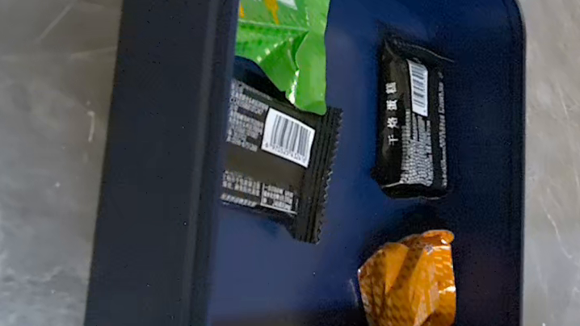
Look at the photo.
Of the two, the navy storage box and the black packet at pixel (412, 93), the one nearest the camera is the navy storage box.
At its longest, the black packet at pixel (412, 93) measures roughly 2.9 in.
